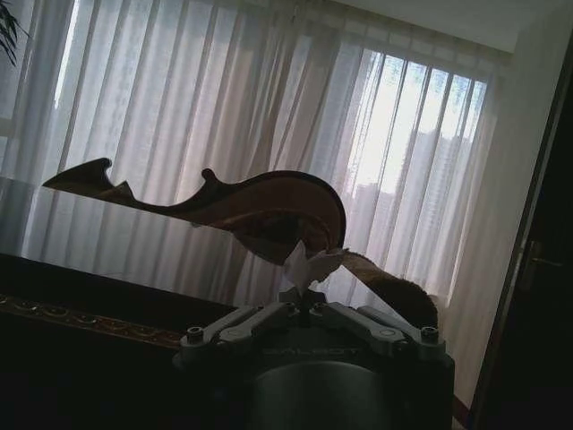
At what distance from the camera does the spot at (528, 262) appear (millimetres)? 1631 millimetres
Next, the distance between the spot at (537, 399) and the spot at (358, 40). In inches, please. 95.8 inches
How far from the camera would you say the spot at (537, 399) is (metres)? 1.606 metres
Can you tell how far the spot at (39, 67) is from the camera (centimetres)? 239.7 centimetres
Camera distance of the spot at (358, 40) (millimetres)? 2565 millimetres
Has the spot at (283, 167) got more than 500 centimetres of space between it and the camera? No
